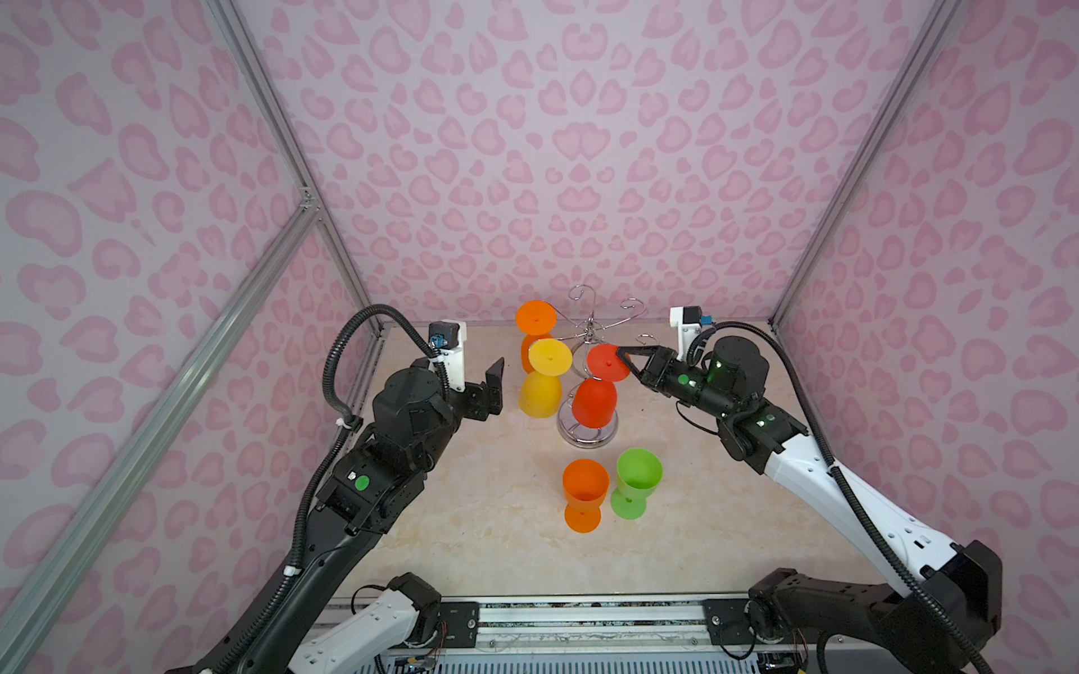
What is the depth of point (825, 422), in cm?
107.5
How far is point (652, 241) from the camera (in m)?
1.071
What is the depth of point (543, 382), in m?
0.792
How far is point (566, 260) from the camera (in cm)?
110.6
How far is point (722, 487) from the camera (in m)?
0.919
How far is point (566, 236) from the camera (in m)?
1.057
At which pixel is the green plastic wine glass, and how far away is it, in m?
(639, 470), 0.824 m
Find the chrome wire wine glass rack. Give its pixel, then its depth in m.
(579, 336), 0.766 m
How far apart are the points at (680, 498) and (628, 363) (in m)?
0.386
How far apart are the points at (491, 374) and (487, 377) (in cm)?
0.8
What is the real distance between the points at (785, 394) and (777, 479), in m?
0.619
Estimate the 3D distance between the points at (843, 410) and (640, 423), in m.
0.481
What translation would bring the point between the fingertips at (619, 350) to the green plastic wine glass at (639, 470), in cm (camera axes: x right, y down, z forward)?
5.7, 23.2, 11.3
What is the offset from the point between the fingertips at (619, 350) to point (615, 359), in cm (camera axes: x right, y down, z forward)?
-0.9, 1.4, -0.8
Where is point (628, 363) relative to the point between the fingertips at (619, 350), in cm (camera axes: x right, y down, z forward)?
1.0, 2.2, -2.3
